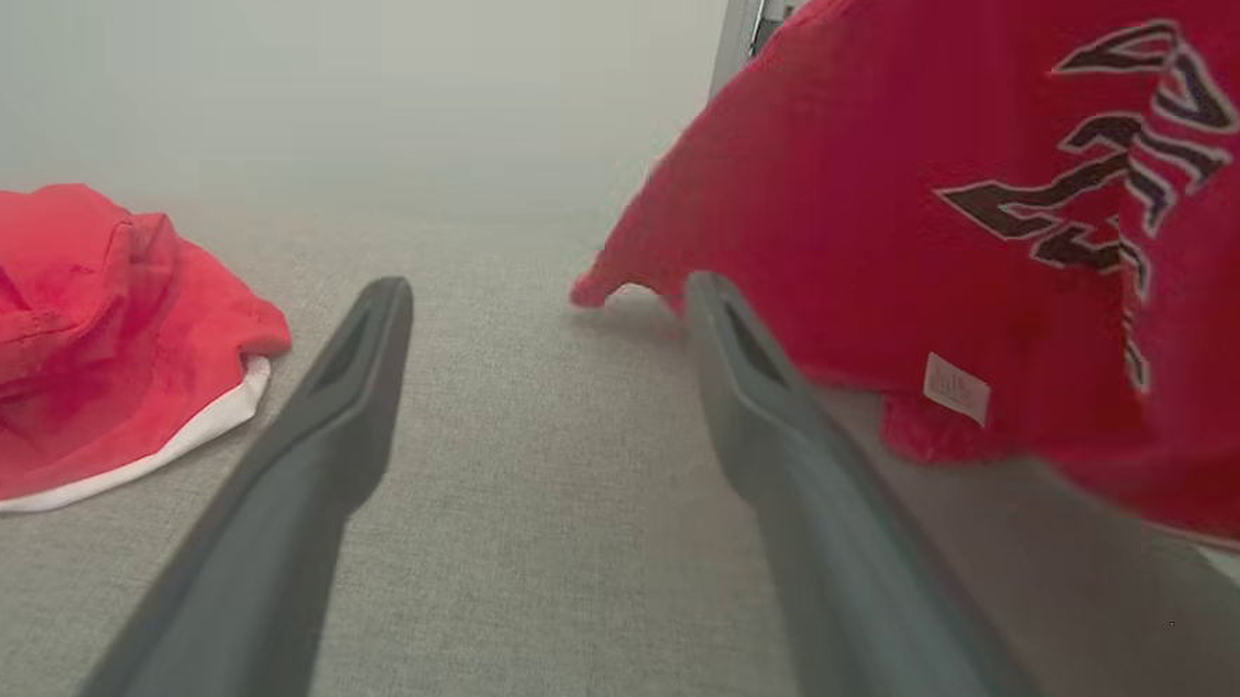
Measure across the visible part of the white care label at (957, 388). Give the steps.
Physical size ≈ 2.6 cm
Opposite edges: (926, 373), (988, 404)
Size in pixels = √((988 - 926)² + (404 - 373)²) = 69 px
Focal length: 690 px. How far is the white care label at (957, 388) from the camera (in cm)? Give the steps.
Depth = focal length · physical size / size in pixels = 690 · 2.6 / 69 = 26.0 cm
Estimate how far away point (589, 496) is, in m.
0.253
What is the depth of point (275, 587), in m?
0.060
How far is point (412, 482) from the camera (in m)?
0.251
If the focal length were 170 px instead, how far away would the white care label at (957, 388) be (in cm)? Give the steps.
Depth = focal length · physical size / size in pixels = 170 · 2.6 / 69 = 6.4 cm
